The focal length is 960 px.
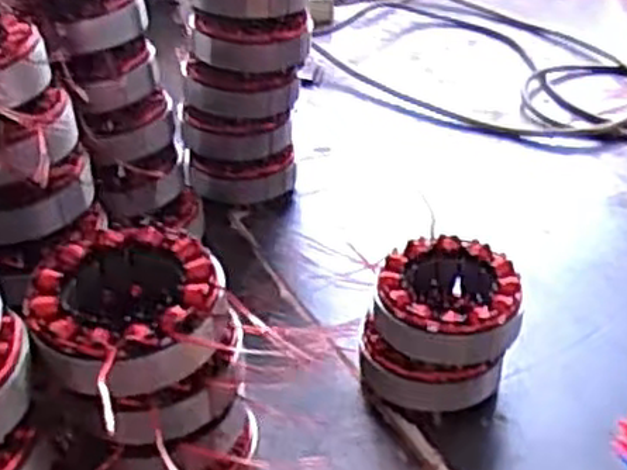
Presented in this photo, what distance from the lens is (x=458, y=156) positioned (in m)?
0.849

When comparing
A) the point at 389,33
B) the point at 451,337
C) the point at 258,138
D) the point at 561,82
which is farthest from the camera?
the point at 389,33

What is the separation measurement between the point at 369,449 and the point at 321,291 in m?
0.132

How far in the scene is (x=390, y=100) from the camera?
92.6 centimetres

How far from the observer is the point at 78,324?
427 millimetres

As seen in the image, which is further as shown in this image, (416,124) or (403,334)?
(416,124)

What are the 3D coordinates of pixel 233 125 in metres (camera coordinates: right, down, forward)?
(-0.060, -0.082, 0.722)

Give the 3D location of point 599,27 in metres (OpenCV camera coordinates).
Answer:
(0.329, -0.239, 1.087)

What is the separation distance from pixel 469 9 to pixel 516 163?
362 millimetres

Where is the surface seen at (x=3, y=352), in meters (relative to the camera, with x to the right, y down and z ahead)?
(-0.127, 0.048, 0.408)

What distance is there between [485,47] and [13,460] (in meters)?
0.749

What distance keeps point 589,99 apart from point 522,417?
44.4 centimetres

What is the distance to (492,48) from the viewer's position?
1.025 metres

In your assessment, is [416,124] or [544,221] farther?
[416,124]

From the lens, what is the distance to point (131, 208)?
658mm

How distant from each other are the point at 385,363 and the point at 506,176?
307 millimetres

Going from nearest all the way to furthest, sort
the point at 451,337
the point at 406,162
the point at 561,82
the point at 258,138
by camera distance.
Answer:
the point at 451,337
the point at 258,138
the point at 406,162
the point at 561,82

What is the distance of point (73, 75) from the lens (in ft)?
1.950

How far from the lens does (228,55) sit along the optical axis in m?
0.690

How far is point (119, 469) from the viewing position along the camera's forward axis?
482mm

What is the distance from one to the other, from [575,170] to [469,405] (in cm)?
31.8

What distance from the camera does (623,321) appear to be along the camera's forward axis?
638mm
